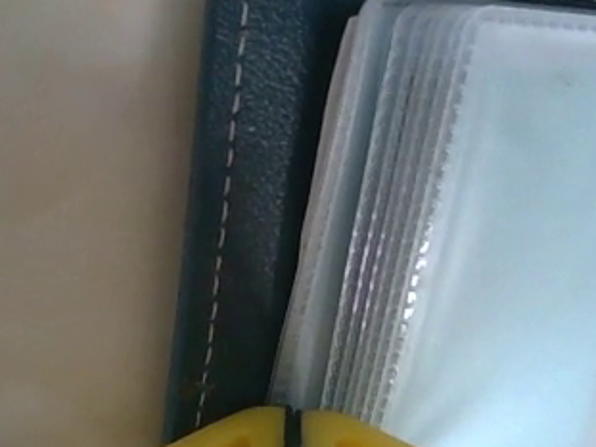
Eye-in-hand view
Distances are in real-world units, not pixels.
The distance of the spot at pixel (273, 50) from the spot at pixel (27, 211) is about 3.0 centimetres.
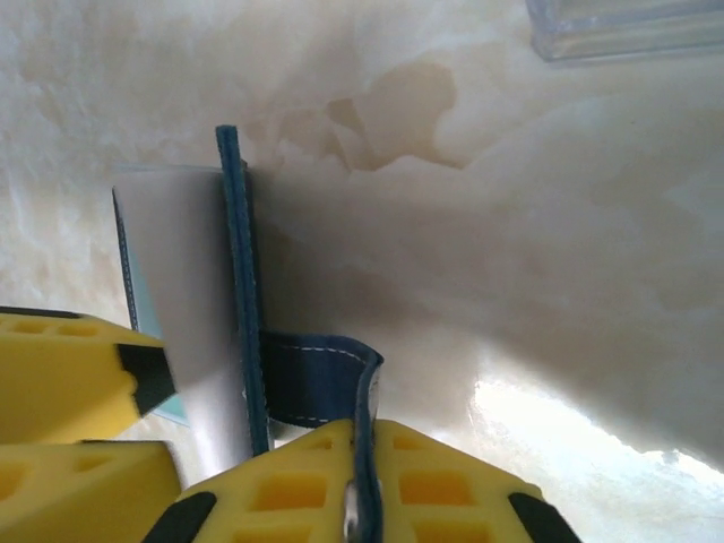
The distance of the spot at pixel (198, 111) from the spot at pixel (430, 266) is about 10.7 centimetres.
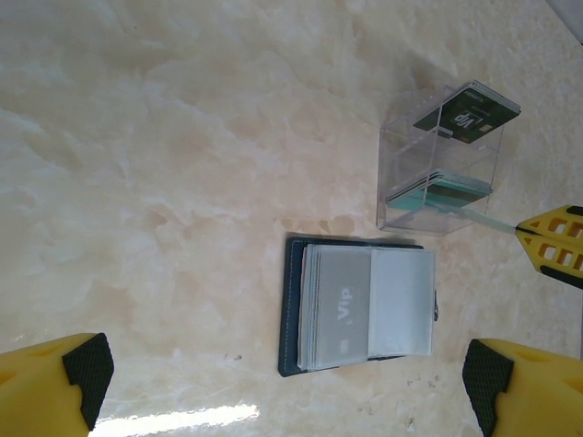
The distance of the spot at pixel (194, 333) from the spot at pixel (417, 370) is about 24.3 centimetres.
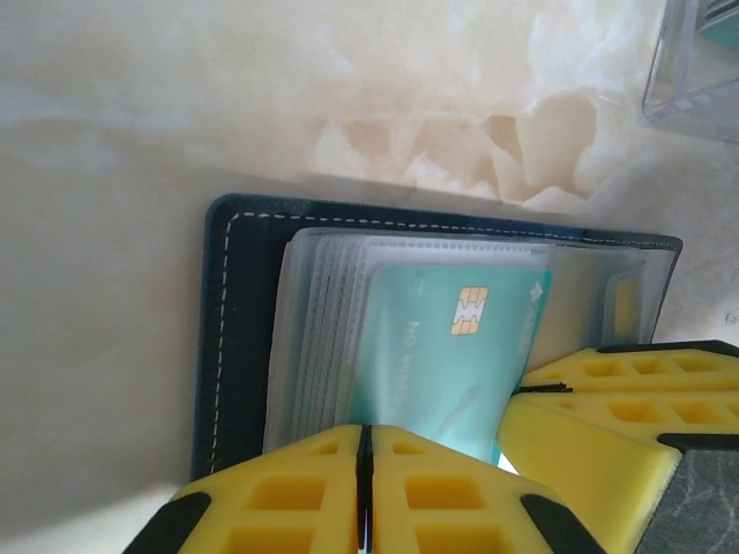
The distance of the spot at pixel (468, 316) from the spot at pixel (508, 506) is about 4.4 centimetres.
